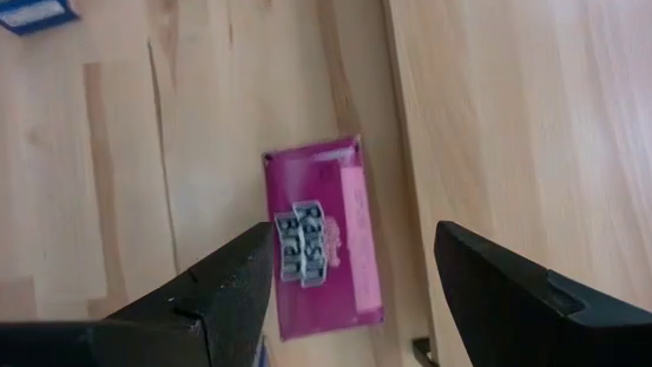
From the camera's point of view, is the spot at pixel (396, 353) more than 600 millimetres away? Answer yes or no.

No.

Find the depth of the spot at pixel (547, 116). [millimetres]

Maybe 242 millimetres.

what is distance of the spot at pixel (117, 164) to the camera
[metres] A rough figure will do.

0.25 metres, roughly.

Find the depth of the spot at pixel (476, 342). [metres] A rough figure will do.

I'd estimate 0.09 metres.

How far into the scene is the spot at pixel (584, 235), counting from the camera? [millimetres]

241 millimetres.

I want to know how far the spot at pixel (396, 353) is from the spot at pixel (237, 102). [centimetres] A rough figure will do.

Somewhere around 21 centimetres.

